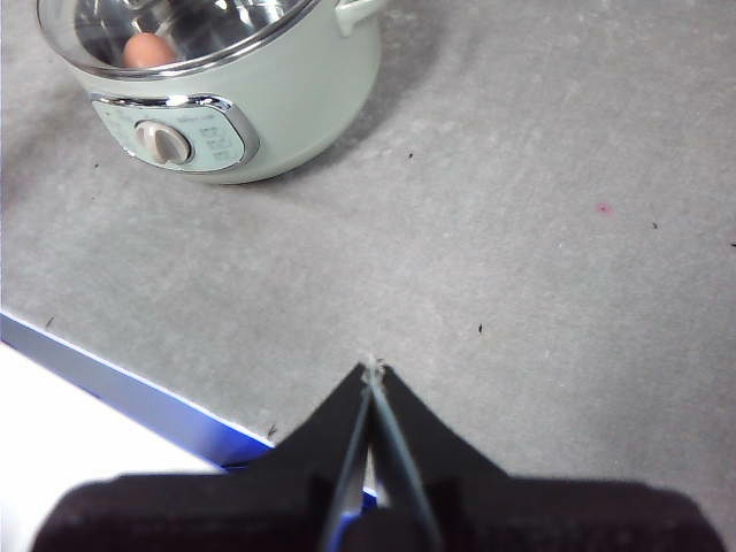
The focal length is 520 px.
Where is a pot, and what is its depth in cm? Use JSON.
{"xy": [220, 93], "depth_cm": 34.2}
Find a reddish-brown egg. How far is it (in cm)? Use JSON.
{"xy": [147, 48], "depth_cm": 41.6}
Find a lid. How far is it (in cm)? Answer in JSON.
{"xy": [174, 35], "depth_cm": 44.6}
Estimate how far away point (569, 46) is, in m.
0.459
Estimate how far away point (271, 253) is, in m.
0.417
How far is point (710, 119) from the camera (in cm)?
40.4
